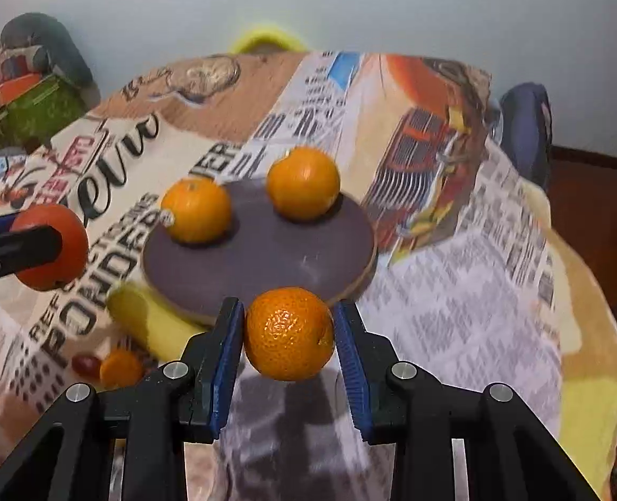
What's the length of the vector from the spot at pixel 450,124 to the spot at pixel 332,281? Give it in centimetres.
Straight line: 29.0 centimetres.

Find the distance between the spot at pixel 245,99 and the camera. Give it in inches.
18.3 inches from the camera.

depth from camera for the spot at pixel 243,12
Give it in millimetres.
1014 millimetres.

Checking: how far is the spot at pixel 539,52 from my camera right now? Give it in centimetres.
I'd say 94.3 centimetres.

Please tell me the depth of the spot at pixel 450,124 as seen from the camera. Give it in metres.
It's about 0.380 metres away.

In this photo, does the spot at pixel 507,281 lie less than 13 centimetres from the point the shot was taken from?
Nope

